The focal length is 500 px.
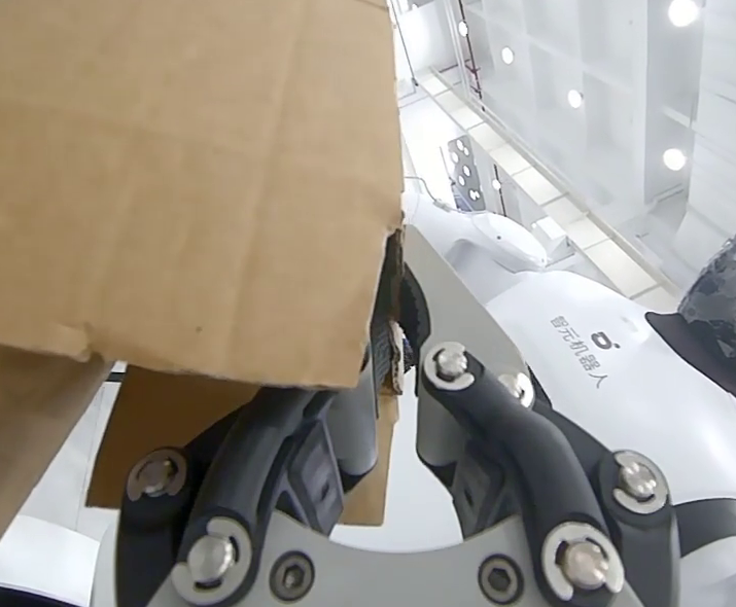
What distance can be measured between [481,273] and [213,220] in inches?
22.17

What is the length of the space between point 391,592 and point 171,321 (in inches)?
1.76

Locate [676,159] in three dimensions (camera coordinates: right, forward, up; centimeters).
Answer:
(330.3, 490.0, 151.0)

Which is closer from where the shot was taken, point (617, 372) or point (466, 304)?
point (466, 304)

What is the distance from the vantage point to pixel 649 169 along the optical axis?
5038 mm

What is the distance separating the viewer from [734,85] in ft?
11.98

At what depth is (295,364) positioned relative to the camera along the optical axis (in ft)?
0.23

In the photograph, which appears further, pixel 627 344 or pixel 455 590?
pixel 627 344

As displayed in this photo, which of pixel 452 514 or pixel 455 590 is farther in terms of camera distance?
pixel 452 514

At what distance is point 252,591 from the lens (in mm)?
63

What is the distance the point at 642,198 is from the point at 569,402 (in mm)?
5858

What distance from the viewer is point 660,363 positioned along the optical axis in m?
0.43

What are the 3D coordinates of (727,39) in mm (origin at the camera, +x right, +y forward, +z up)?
(2907, 3496, 2106)

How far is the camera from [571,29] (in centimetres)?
512.7

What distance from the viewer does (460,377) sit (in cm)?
8.7

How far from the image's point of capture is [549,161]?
22.313ft

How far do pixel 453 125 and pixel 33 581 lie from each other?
745.3cm
